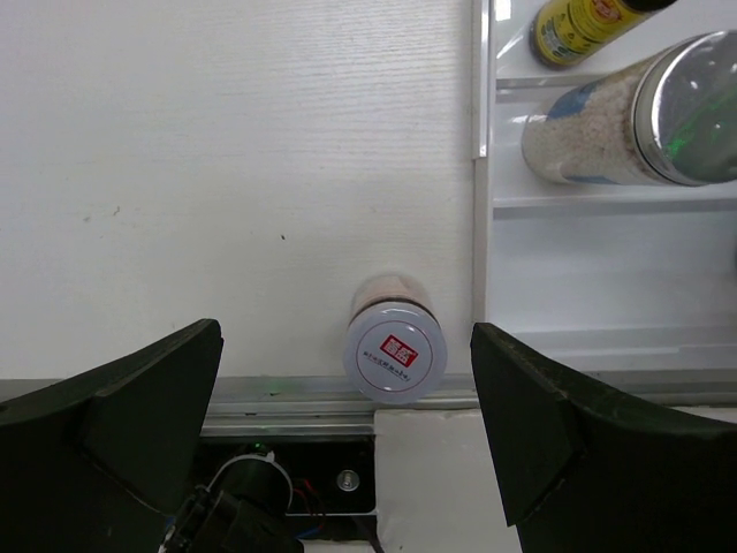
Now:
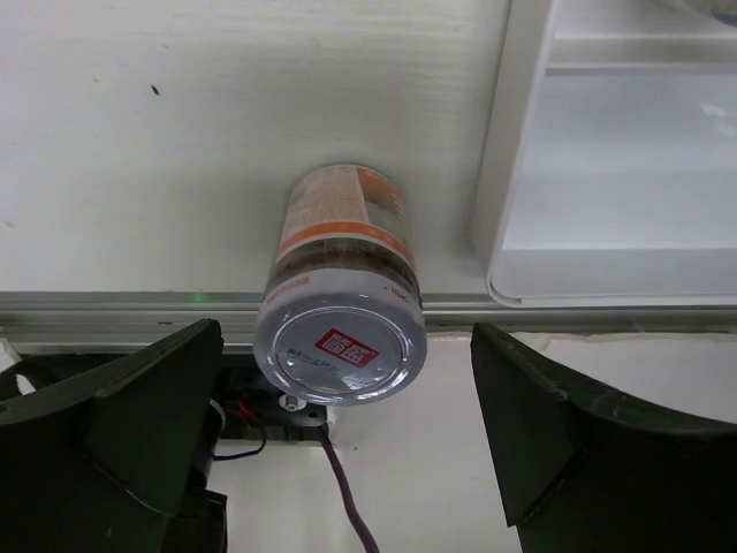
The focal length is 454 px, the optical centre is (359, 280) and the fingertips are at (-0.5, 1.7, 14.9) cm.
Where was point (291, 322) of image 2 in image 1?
[366, 331]
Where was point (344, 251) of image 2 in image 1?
[394, 298]
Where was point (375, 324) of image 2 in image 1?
[414, 331]
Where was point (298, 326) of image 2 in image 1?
[370, 335]
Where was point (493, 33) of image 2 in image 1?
[468, 200]
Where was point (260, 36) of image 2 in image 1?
[344, 207]
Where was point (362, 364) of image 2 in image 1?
[408, 364]
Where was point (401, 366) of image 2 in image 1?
[431, 367]
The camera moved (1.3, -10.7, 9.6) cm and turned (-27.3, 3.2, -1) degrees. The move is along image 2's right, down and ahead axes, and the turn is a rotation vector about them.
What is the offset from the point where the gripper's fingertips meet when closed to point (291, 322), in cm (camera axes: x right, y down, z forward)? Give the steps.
In image 1: (366, 331)
Lens distortion: small
Corrected for the turn = (366, 331) rotated by (27.3, -3.2, 1) degrees = (341, 107)
Shift in y = 107 - 322 = -215 px
Pixels from centre = 107 - 280 = -173 px
Depth = (focal length · move down - pixels from centre · move ahead) / shift = (454 · (-10.7) - (-173) · 9.6) / (-215) = (-4857.8 - (-1660.8)) / (-215) = -3197 / (-215) = 14.9 cm
Right of the camera = (x - centre x) · depth / focal length = (291 - 359) · 14.9 / 454 = -2.2 cm
Down from the camera = (y - centre y) · depth / focal length = (322 - 280) · 14.9 / 454 = 1.4 cm
Offset = (right, down, depth) - fingertips = (-2.2, 1.4, 14.9) - (-0.5, 1.7, 14.9) = (-1.7, -0.3, 0.0) cm
Would closing now pinch that exact spot? yes
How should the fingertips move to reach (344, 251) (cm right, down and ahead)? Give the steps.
In image 1: (394, 298)
Lens distortion: small
Corrected for the turn = (394, 298) rotated by (27.3, -3.2, 1) degrees = (372, 69)
Shift in y = 69 - 251 = -182 px
Pixels from centre = 69 - 280 = -211 px
Depth = (focal length · move down - pixels from centre · move ahead) / shift = (454 · (-10.7) - (-211) · 9.6) / (-182) = (-4857.8 - (-2025.6)) / (-182) = -2832.2 / (-182) = 15.6 cm
Right of the camera = (x - centre x) · depth / focal length = (344 - 359) · 15.6 / 454 = -0.5 cm
Down from the camera = (y - centre y) · depth / focal length = (251 - 280) · 15.6 / 454 = -1.0 cm
Offset = (right, down, depth) - fingertips = (-0.5, -1.0, 15.6) - (-0.5, 1.7, 14.9) = (0.0, -2.7, 0.7) cm
Would closing now pinch that exact spot? no
